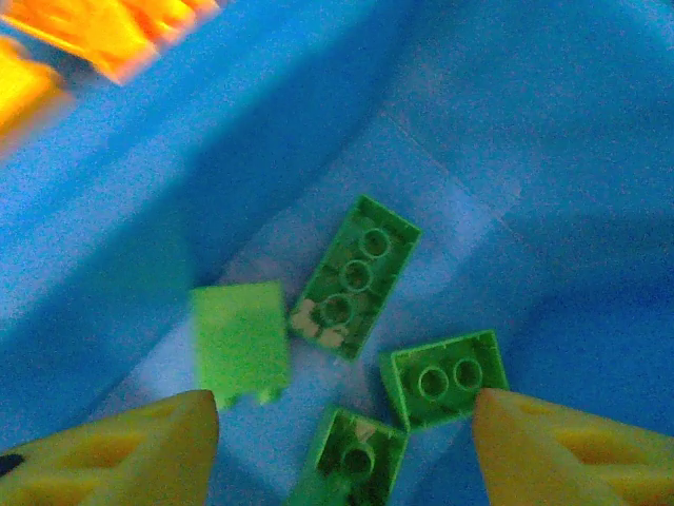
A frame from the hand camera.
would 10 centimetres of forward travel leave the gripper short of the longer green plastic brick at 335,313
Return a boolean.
False
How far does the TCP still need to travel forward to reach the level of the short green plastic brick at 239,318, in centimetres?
5.3 centimetres
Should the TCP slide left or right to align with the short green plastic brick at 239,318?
Left
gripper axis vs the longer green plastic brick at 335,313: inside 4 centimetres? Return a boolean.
True
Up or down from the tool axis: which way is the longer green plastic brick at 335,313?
Down
